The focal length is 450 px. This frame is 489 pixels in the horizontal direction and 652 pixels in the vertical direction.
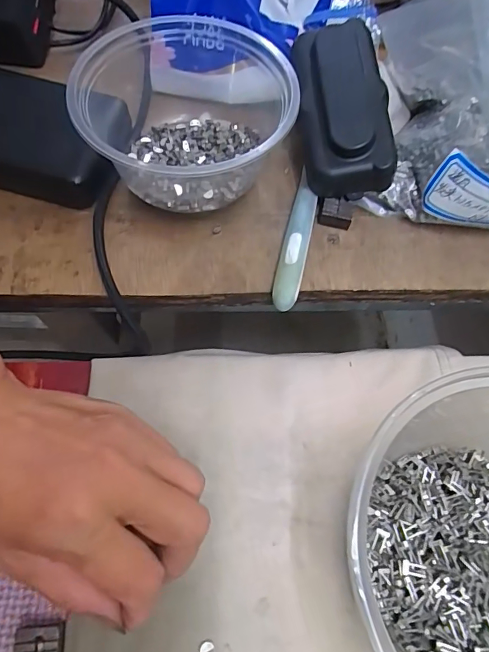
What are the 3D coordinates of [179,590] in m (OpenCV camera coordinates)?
(-0.029, 0.121, 0.204)

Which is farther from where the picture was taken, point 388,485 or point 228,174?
point 228,174

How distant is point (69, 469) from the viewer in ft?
0.539

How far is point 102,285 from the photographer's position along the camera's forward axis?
0.241 meters

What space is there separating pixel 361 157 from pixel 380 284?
0.070 m

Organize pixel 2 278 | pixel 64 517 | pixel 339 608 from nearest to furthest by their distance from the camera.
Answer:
1. pixel 64 517
2. pixel 339 608
3. pixel 2 278

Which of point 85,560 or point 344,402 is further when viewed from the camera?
point 344,402

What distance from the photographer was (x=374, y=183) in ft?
0.830

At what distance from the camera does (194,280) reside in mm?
245

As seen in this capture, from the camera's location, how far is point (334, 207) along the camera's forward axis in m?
0.260

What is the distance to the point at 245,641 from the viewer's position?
19.8cm

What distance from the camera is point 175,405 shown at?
24.3 centimetres

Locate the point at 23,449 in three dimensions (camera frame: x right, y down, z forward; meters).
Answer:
(-0.084, 0.047, 0.170)

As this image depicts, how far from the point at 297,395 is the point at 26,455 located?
0.140 meters

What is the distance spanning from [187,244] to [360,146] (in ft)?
0.353

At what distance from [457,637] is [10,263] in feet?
0.928

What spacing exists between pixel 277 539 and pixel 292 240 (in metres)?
0.154

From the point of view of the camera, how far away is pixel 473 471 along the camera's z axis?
22.7 cm

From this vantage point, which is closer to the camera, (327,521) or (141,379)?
(327,521)

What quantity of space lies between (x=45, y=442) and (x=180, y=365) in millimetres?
98

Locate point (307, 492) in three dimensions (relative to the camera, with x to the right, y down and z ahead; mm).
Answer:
(32, 84, 226)

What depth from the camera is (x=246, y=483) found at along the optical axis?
226 millimetres

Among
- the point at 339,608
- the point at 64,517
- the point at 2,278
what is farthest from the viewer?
the point at 2,278
